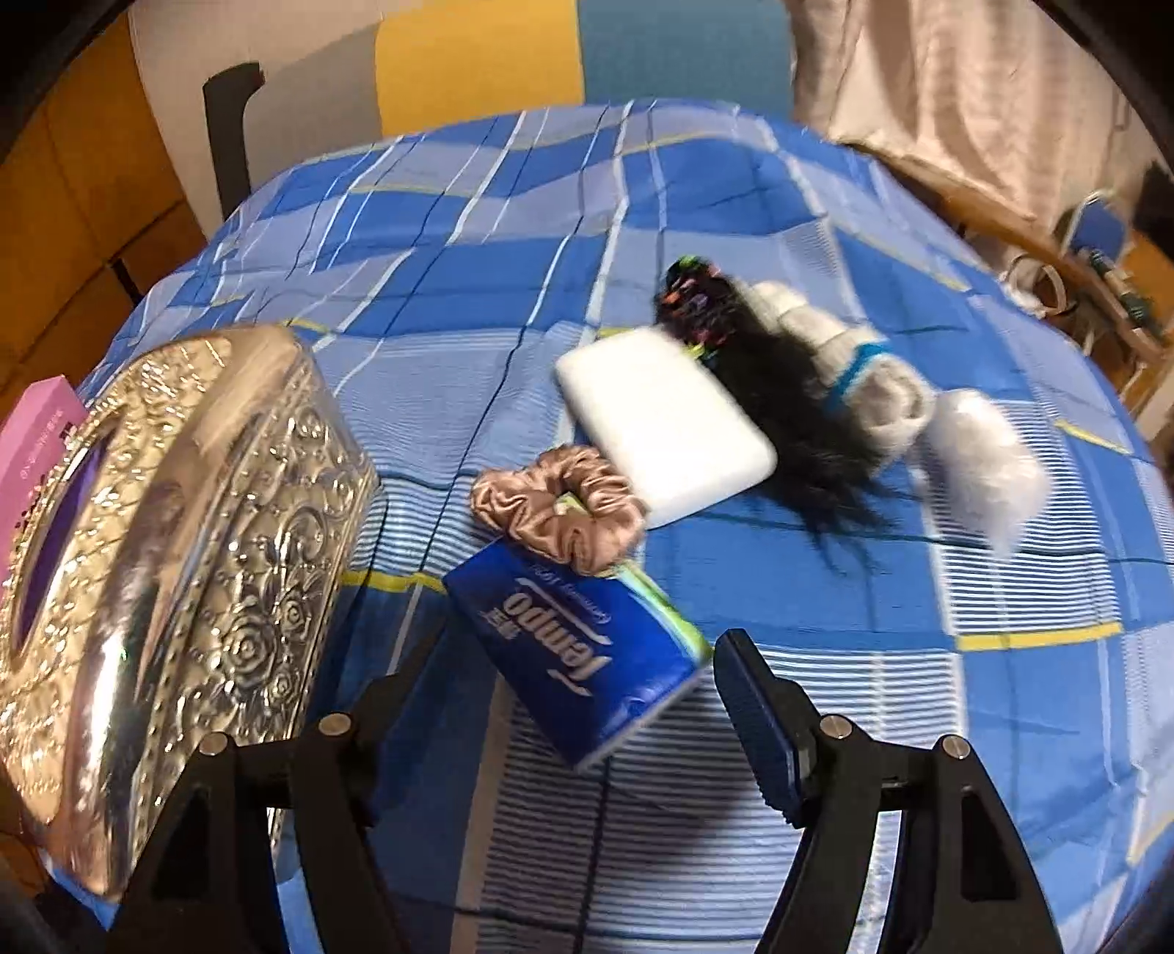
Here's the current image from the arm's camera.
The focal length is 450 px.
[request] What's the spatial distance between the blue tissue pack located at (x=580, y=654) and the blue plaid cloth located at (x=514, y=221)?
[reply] 43.2cm
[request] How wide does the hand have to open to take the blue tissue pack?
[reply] 5.4cm
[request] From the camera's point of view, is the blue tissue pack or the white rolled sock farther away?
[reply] the white rolled sock
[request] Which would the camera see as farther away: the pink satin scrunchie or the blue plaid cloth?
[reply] the blue plaid cloth
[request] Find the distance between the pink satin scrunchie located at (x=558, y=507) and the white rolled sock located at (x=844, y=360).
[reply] 13.0cm
